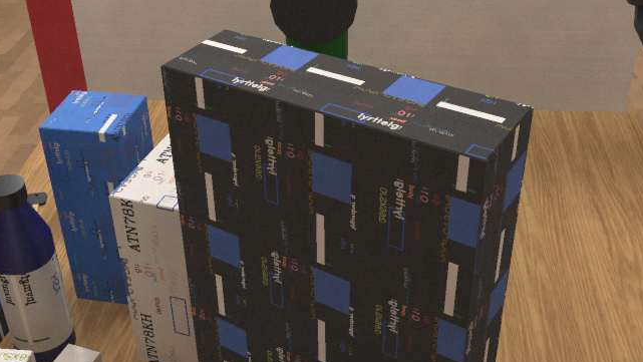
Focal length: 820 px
[INFO] Distance (the box at (85, 178), the bottle at (26, 271)): 3.5 in
[INFO] Distance (the spot at pixel (7, 267), the spot at pixel (128, 69)): 22.6 in
[INFO] Distance (the spot at pixel (122, 230), the spot at pixel (314, 302)): 7.6 in
[INFO] Distance (the spot at pixel (332, 11), the spot at pixel (286, 251)): 16.5 in
[INFO] the bottle at (26, 271) distance from viewpoint: 24.7 in
[INFO] the spot at pixel (314, 302) z distance from camera: 19.0 in
[INFO] distance camera to the box at (85, 178): 26.4 in
